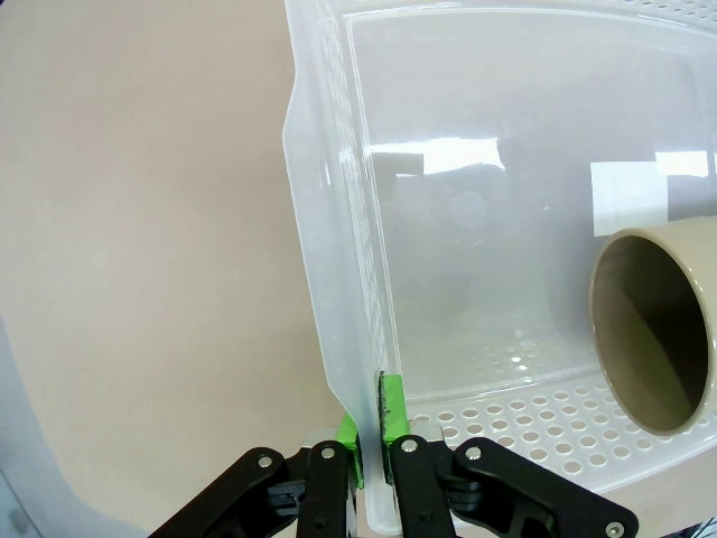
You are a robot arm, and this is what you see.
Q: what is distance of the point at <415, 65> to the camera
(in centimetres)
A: 17.4 centimetres
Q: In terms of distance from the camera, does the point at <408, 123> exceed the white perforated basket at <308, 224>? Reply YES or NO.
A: YES
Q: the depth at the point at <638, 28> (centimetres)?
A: 15.3 centimetres
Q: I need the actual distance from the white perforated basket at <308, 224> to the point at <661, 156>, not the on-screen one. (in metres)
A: 0.192 metres
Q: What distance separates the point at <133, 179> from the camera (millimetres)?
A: 236 millimetres
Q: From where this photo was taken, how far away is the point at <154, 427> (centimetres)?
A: 27.9 centimetres
